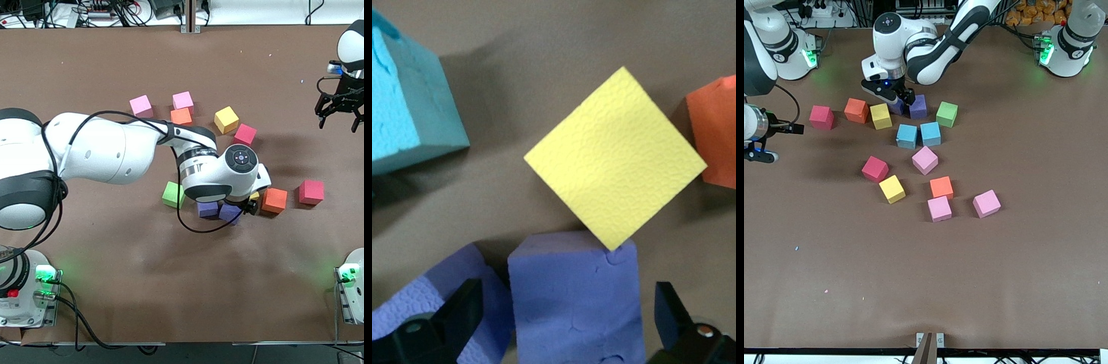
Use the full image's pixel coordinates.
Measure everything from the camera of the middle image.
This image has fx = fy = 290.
Quick one: lateral offset from the jaws to the yellow block at column 615, row 156?

The lateral offset of the yellow block at column 615, row 156 from the gripper fingertips is 2.3 centimeters right.

The yellow block at column 615, row 156: does the gripper go up or down in its camera picture to point straight at it?

From the wrist cam's viewpoint, getting the tool on the yellow block at column 615, row 156 means going up.

Right or left: which way to slide the gripper toward the blue block at column 388, row 99?

To center on the blue block at column 388, row 99, the arm must translate left.

